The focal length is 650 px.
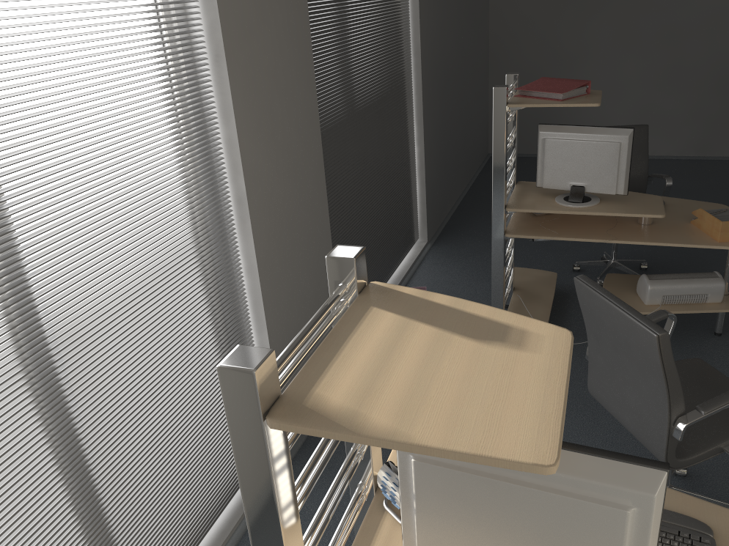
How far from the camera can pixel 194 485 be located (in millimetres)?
2568

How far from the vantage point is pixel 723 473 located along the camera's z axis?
2907mm

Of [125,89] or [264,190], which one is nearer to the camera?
[125,89]

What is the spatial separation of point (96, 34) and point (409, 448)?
1.75 m

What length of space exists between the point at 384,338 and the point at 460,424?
1.00 ft

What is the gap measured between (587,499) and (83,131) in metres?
1.63

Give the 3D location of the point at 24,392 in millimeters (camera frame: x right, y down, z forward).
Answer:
(-914, 321, 1756)

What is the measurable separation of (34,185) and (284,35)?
4.88 ft

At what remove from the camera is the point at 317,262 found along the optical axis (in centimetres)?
339

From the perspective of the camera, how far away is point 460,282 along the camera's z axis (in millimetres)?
4911

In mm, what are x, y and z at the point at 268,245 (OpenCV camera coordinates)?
(-425, -123, 2868)

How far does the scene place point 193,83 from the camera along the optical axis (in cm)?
239

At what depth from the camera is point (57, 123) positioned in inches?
70.9

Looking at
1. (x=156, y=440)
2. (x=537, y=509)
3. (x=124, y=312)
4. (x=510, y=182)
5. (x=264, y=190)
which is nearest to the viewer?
(x=537, y=509)

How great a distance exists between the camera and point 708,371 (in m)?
2.70

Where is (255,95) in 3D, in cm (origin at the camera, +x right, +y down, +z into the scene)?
(-45, -73, 267)

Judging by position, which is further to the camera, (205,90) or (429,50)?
(429,50)

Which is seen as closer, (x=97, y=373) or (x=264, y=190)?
(x=97, y=373)

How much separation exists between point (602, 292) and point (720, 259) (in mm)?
3225

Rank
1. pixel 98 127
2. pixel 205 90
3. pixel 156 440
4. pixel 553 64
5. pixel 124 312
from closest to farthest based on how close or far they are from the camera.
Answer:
1. pixel 98 127
2. pixel 124 312
3. pixel 156 440
4. pixel 205 90
5. pixel 553 64

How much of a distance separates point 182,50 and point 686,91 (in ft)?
21.6

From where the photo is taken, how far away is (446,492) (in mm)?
1308

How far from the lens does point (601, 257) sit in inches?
202
